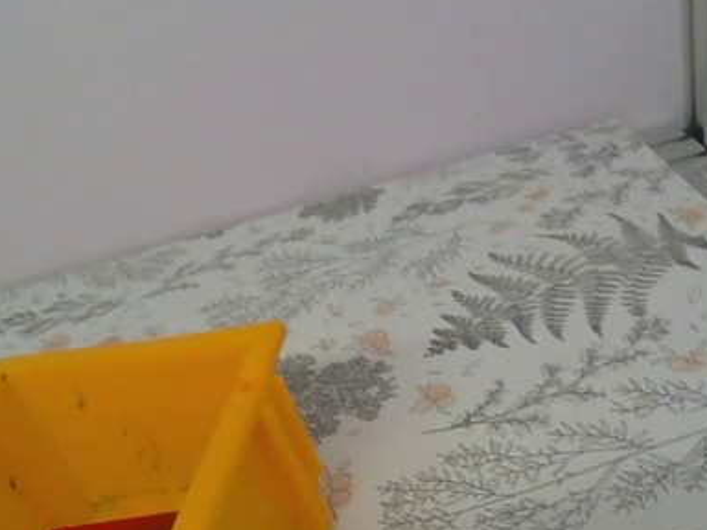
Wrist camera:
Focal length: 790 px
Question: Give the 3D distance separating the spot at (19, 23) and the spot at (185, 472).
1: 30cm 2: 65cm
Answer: 1

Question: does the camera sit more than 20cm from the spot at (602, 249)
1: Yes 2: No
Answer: 1

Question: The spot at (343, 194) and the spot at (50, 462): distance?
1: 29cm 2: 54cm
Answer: 1

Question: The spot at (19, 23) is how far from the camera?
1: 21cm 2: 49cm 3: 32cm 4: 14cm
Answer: 2

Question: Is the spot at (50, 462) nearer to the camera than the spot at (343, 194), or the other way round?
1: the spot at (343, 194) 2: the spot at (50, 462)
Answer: 2

